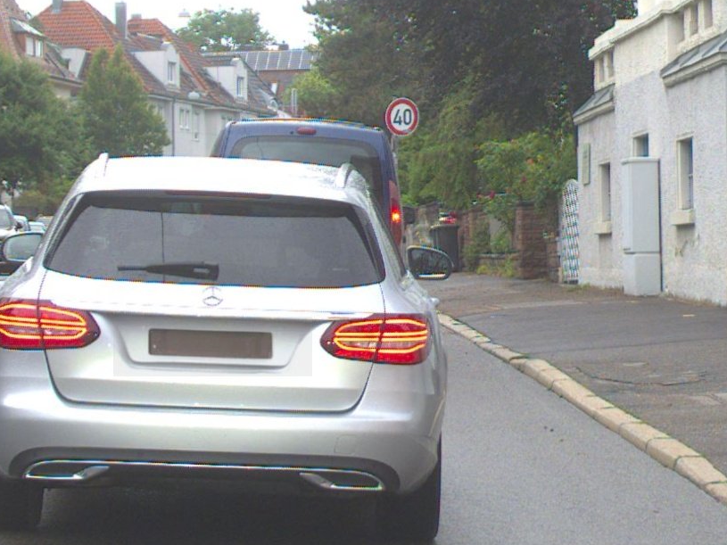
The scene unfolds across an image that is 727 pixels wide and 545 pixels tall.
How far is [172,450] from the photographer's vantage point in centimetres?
1073

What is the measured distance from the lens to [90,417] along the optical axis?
1073cm

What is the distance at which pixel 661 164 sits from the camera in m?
31.6

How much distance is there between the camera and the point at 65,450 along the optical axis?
10.8 meters

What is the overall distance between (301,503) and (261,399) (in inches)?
15.4

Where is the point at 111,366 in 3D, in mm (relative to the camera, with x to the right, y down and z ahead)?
(-884, 325, 10789)

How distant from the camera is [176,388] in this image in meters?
10.8

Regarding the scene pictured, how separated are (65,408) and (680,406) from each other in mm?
7949

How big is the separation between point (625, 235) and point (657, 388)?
660 inches

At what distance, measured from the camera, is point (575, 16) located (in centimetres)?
4034

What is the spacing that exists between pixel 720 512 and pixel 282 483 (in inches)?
116

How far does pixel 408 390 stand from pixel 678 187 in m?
21.0

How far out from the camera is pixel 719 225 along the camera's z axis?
29712 millimetres

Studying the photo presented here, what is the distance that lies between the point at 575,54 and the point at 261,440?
30250 mm

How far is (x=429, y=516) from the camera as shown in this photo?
35.5ft

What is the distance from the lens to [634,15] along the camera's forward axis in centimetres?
3928

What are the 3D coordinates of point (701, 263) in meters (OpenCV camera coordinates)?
(3.41, -0.09, 30.79)

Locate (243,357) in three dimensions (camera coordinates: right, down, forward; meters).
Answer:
(-0.42, 0.30, 10.81)
